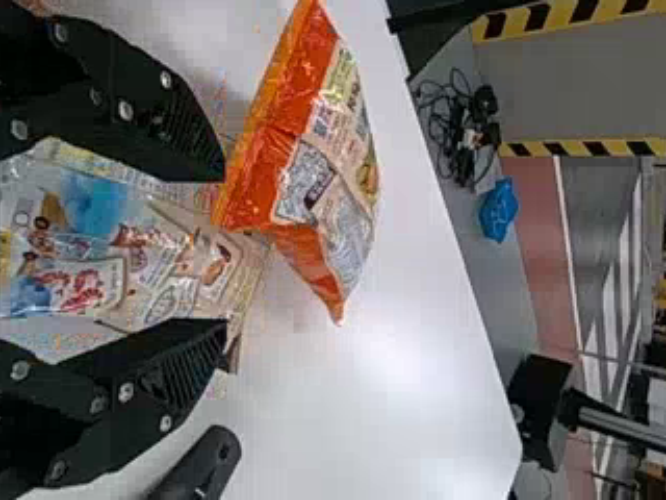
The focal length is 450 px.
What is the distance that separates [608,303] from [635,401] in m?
4.499

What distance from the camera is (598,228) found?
437.6 centimetres

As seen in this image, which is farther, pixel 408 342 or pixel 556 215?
pixel 556 215

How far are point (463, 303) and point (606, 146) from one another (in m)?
1.780

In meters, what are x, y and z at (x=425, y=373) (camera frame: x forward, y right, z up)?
(0.625, 0.131, -0.174)

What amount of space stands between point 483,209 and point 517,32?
2.751 feet

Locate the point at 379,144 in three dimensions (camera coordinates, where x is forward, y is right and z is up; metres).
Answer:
(0.483, 0.051, 0.113)

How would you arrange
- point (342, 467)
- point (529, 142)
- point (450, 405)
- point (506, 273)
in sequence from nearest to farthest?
point (342, 467) < point (450, 405) < point (529, 142) < point (506, 273)

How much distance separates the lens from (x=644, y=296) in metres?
7.710

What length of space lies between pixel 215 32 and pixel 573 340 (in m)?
4.602

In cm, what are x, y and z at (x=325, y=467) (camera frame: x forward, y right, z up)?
(49.1, -0.7, -23.6)

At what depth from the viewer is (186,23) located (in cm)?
31.1

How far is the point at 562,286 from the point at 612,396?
3.886 m

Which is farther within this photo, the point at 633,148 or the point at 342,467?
the point at 633,148

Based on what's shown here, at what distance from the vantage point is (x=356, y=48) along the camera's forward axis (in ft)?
1.452

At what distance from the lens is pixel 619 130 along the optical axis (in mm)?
1912

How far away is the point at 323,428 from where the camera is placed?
0.480 meters

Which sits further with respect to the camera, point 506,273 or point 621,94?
point 506,273

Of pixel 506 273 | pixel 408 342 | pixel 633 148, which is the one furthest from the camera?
pixel 506 273

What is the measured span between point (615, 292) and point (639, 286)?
232.4 centimetres

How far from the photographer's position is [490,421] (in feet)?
2.731

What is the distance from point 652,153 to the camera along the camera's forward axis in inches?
74.54

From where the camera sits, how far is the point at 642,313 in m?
7.680
